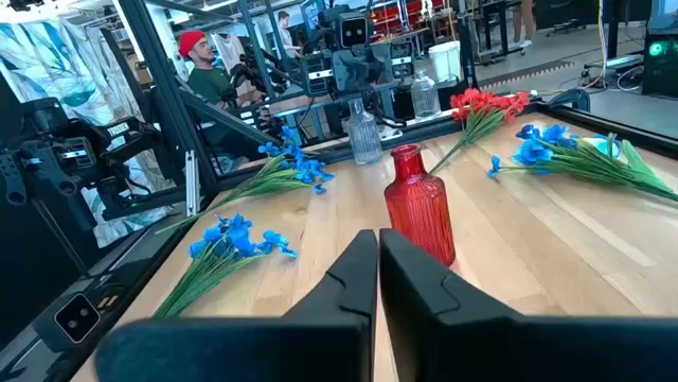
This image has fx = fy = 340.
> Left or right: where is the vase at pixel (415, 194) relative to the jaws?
right
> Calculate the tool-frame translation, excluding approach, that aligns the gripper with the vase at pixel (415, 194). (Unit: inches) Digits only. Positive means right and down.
(2.3, 2.2)
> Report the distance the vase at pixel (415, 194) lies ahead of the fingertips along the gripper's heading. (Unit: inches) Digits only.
7.3
